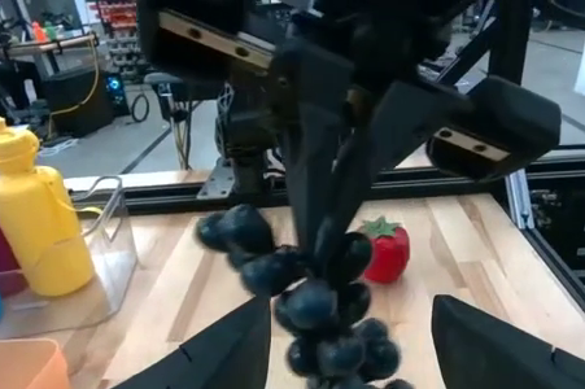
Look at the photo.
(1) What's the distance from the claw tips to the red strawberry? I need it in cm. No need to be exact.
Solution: 33 cm
